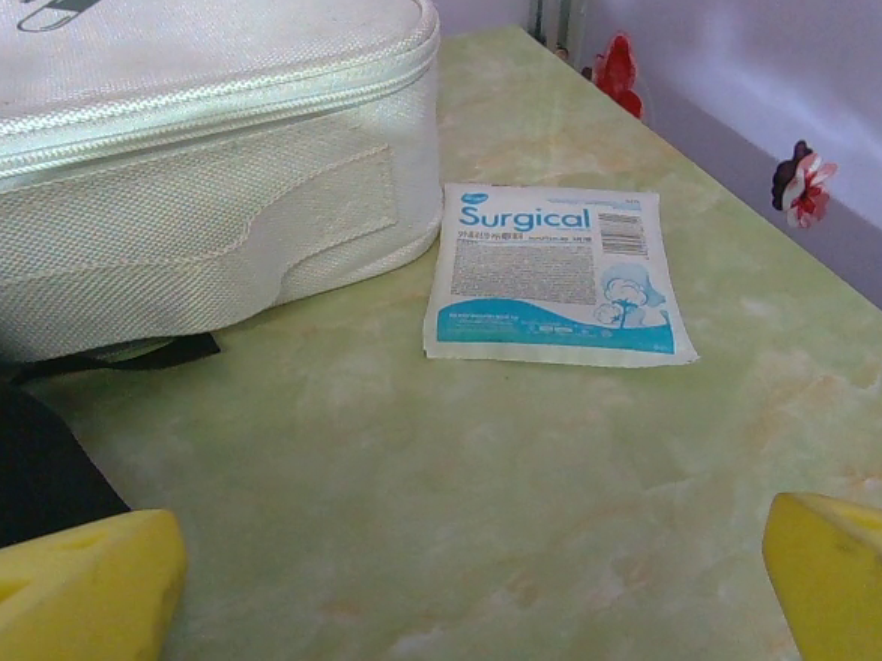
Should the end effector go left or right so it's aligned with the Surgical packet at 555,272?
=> right
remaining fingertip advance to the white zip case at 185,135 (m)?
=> 0.110 meters
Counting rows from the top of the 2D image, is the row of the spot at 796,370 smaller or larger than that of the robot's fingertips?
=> smaller
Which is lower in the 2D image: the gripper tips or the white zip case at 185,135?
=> the gripper tips
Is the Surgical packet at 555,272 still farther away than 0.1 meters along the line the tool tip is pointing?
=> yes
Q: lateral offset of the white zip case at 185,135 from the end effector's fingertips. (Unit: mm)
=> 84 millimeters left
